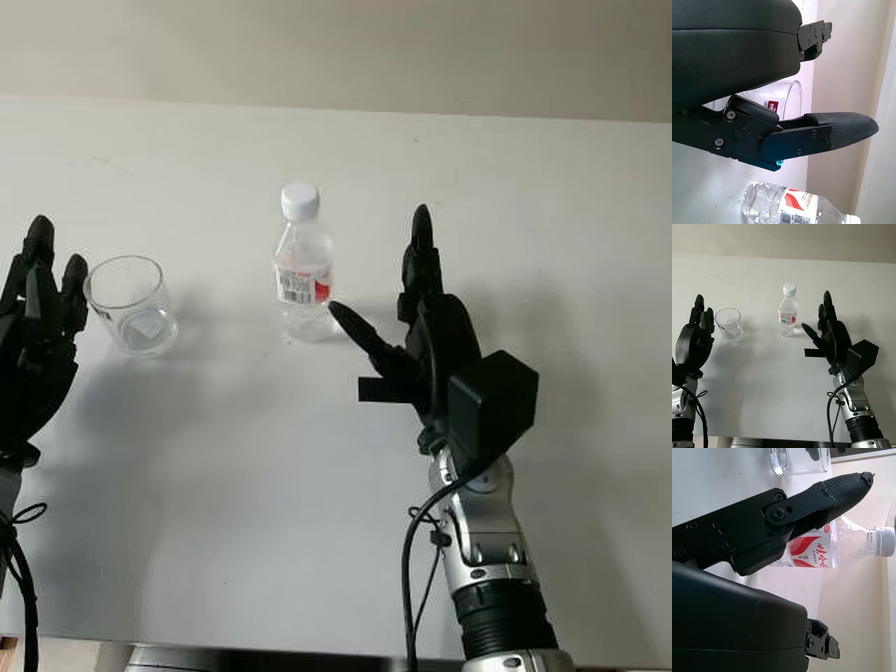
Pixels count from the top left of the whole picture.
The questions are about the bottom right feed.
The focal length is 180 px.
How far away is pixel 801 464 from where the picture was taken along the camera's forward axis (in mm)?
295

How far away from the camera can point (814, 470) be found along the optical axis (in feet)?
0.98

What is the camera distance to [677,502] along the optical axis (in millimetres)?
157

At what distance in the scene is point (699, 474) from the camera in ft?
0.58

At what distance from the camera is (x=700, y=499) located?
0.583ft

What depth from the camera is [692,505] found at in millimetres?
170

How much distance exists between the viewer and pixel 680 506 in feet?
0.52
